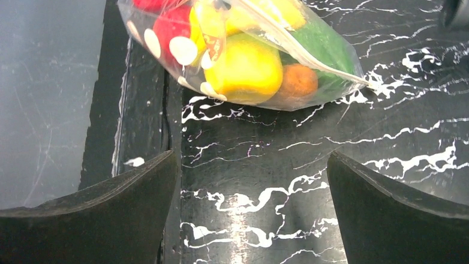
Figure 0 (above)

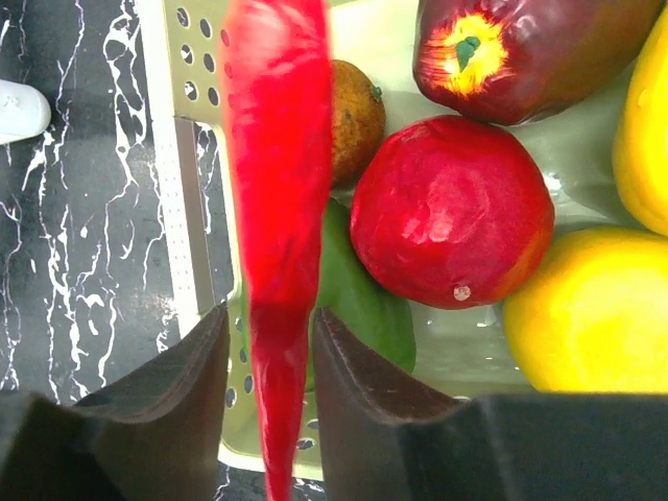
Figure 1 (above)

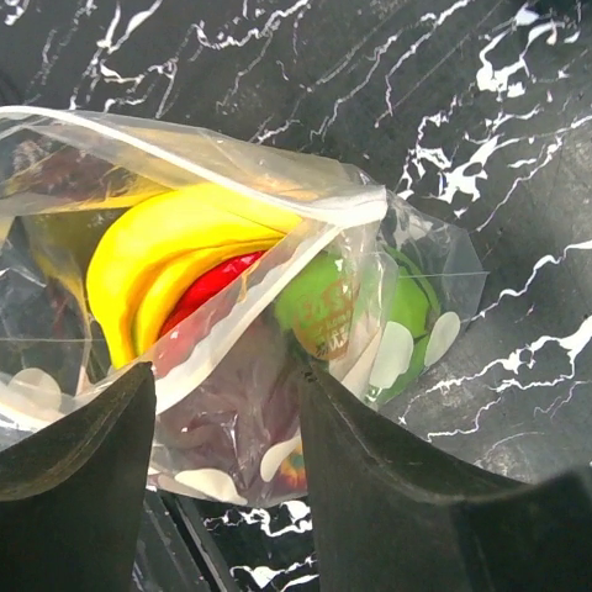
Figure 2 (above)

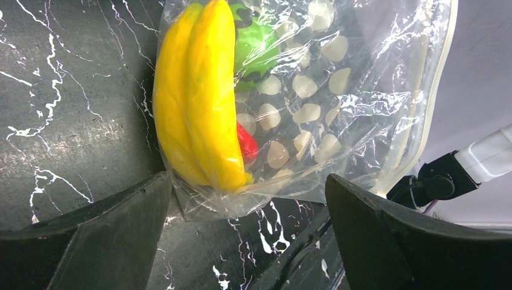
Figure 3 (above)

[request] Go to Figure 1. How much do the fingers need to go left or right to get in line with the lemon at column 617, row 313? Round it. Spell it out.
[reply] Twelve centimetres to the right
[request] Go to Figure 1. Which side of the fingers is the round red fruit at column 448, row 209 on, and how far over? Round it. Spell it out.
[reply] Six centimetres to the right
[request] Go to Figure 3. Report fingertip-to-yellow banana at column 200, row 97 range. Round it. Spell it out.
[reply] Seven centimetres
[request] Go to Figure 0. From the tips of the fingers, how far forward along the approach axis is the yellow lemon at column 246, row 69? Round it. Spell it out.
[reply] Nine centimetres
